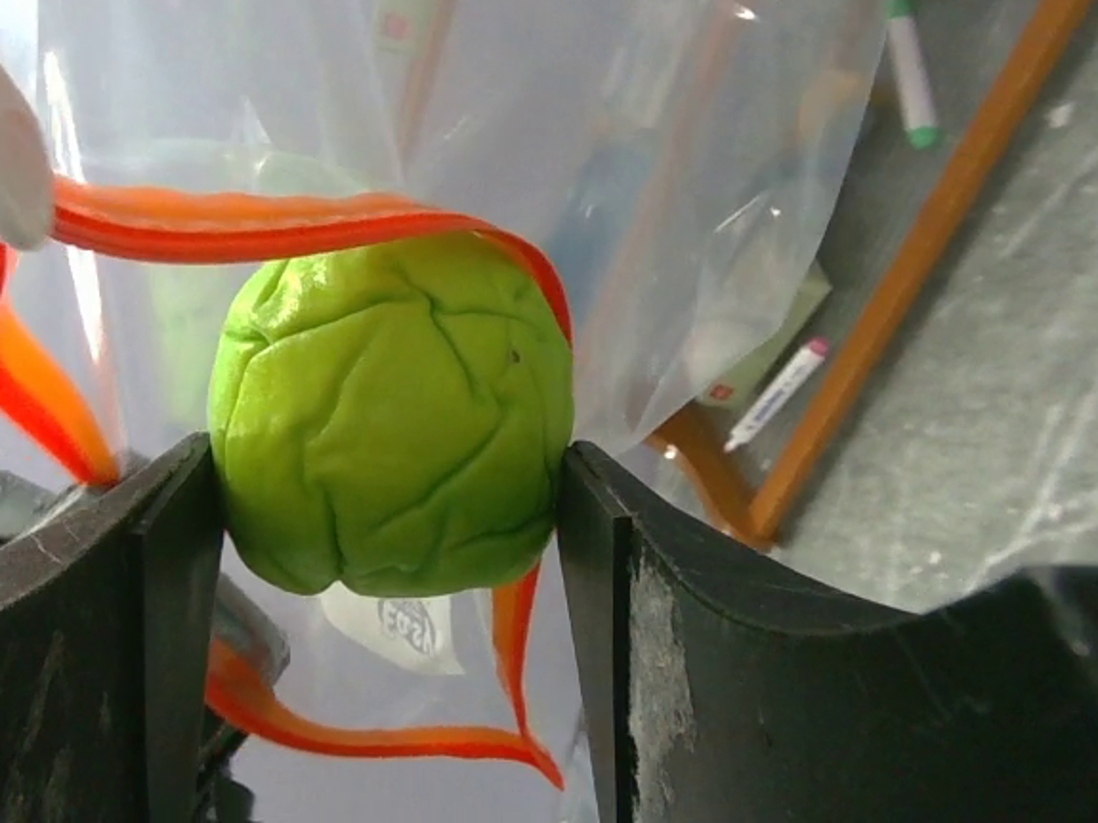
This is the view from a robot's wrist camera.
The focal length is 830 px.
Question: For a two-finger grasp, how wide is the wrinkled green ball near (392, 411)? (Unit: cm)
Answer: That'd be about 5.7 cm.

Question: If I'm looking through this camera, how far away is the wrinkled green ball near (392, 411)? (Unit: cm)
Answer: About 12.2 cm.

